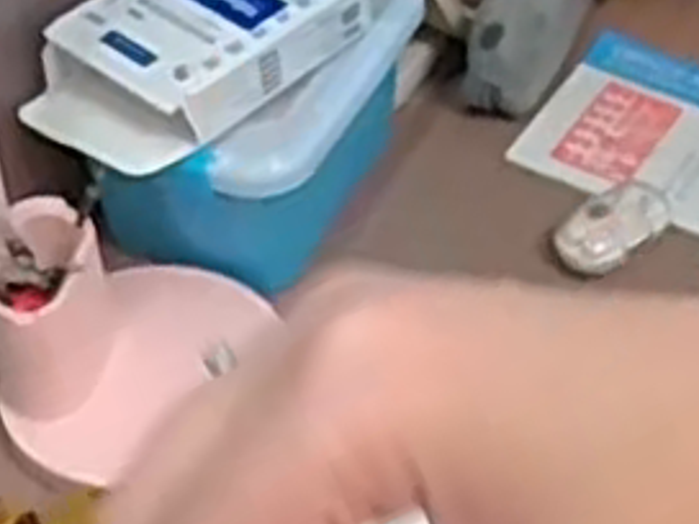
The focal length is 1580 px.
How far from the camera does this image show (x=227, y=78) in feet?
2.577

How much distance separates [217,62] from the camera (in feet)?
2.570

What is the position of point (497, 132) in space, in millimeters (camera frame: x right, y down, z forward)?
(89, -78, 951)

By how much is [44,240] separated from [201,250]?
0.089 metres

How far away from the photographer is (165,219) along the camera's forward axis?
84.9cm

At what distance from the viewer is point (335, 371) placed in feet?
0.685

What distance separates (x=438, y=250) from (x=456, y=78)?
167mm

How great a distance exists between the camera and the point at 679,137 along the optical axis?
3.031 feet

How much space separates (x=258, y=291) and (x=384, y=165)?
0.118 metres

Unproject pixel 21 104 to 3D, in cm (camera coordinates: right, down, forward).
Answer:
(-16.0, -7.7, 79.8)

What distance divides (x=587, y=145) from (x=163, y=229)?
0.256m

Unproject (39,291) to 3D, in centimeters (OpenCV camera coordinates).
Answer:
(-14.3, 1.4, 74.7)

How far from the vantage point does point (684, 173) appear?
89.6 centimetres

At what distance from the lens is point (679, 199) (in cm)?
88.0

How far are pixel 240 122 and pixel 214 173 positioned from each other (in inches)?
1.27

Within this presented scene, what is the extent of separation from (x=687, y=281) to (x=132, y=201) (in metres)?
0.300

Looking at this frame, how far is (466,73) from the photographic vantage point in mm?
956

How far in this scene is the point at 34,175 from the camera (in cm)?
80.5
